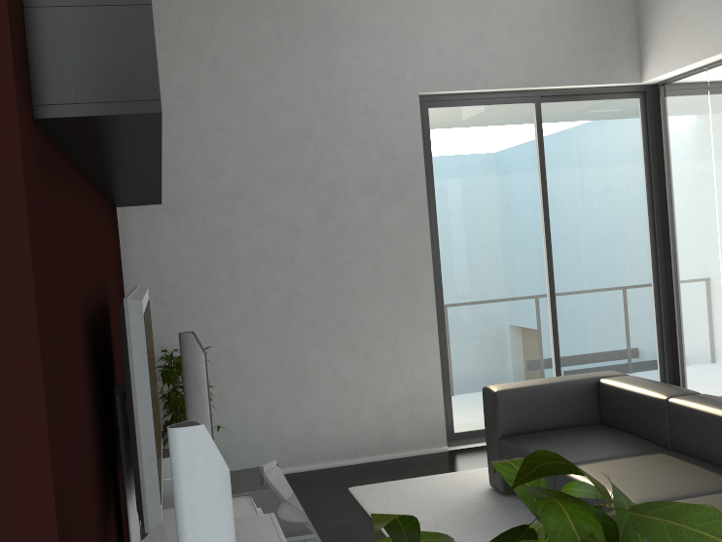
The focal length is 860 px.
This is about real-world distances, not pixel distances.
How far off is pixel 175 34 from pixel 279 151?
1.08m

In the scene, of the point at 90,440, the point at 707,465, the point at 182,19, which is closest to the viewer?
the point at 90,440

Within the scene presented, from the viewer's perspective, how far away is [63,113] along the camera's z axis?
209 centimetres

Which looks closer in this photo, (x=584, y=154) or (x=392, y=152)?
(x=392, y=152)

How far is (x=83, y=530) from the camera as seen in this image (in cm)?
233

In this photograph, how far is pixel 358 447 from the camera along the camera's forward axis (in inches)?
251

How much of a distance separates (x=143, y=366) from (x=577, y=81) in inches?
191

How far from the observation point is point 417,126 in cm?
645

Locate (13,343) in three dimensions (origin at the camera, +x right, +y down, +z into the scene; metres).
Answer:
(-0.74, 0.15, 1.84)

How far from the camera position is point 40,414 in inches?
73.0

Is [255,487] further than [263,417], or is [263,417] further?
[263,417]

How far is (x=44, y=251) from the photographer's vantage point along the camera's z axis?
2.06 meters

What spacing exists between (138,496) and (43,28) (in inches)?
64.5

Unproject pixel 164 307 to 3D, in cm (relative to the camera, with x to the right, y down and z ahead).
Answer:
(-138, 26, 605)

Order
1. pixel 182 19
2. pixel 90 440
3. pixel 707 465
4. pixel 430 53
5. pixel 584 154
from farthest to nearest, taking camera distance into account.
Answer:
pixel 584 154
pixel 430 53
pixel 182 19
pixel 707 465
pixel 90 440

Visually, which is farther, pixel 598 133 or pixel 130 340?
pixel 598 133

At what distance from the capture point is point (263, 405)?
622 cm

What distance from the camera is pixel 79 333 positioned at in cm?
270

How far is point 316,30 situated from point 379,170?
1.11m

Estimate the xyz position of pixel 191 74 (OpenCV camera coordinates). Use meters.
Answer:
(-1.20, -1.39, 6.07)

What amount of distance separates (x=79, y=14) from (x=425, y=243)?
455 centimetres

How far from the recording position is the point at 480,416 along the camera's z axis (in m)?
6.70

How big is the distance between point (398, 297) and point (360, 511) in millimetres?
1771
